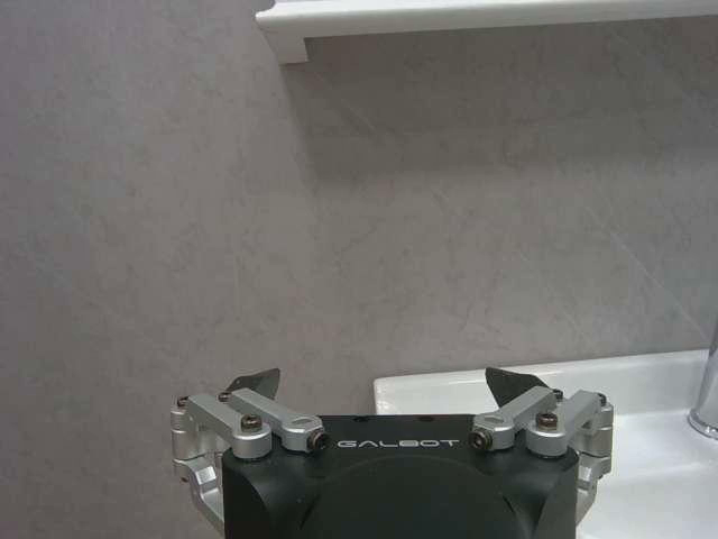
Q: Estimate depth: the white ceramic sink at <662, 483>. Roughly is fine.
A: Somewhere near 46 centimeters.
